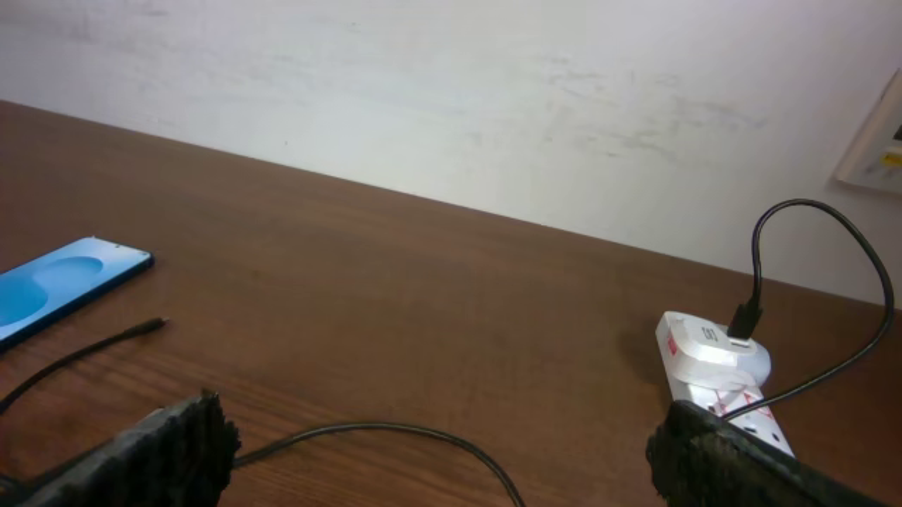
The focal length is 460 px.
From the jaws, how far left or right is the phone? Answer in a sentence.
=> Taken left-right from the claw, the phone is located 0.309 meters left.
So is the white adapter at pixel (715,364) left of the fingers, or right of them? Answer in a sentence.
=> Aligning the TCP with the white adapter at pixel (715,364) requires a shift to the right.
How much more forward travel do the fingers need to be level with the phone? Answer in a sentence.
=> The approach depth from the fingertips to the phone is about 0.232 meters.
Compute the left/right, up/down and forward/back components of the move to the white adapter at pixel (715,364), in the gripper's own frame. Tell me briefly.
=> Move 0.194 meters right, 0.141 meters down and 0.197 meters forward.
